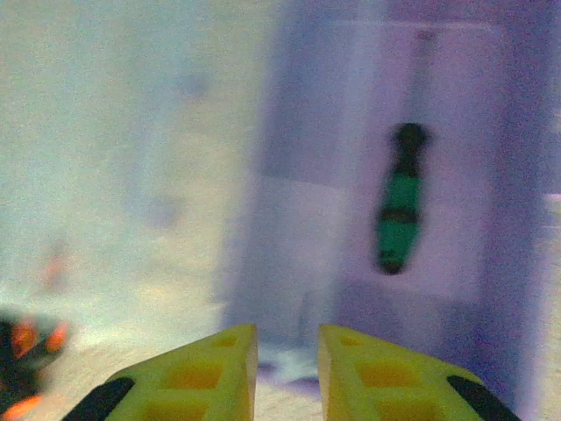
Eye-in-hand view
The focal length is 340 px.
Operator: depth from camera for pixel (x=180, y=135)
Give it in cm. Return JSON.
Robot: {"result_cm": 29.1}
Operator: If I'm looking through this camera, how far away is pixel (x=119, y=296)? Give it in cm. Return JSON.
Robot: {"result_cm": 28.2}
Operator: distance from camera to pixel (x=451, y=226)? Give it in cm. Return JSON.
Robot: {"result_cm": 23.3}
